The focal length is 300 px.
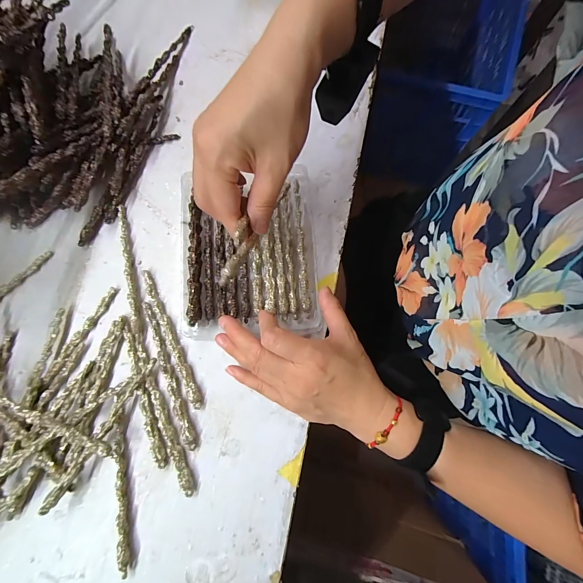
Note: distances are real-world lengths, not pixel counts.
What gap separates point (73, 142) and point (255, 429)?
35.7 cm

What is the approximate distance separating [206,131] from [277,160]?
0.160 feet

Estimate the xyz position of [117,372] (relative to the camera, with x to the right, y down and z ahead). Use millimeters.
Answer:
(-180, 84, 308)

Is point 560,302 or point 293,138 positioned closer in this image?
point 560,302

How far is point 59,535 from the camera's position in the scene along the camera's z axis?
281 millimetres

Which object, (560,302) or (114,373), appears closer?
(560,302)

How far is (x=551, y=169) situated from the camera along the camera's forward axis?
6.55 inches

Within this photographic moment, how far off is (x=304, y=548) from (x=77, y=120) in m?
0.658

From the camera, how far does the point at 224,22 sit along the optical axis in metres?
0.390

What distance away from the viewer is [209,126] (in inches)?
7.60

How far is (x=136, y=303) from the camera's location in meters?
0.318

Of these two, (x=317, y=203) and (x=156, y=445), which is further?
(x=317, y=203)

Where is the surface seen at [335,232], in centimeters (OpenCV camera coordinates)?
(5.0, -6.7, 33.6)

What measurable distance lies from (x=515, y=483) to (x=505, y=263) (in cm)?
20.4

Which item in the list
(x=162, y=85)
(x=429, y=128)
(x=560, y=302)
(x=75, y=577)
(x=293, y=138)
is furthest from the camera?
(x=429, y=128)

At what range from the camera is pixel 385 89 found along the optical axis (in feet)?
2.711

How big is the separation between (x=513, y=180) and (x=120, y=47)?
484 millimetres

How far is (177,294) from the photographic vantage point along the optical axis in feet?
1.068

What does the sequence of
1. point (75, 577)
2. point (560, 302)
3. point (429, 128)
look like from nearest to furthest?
point (560, 302) < point (75, 577) < point (429, 128)

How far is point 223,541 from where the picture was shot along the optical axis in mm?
279

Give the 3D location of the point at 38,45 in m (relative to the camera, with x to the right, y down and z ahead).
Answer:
(-0.274, -0.267, 0.322)

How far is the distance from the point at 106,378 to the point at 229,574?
218 mm

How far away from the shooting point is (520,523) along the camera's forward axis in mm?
257
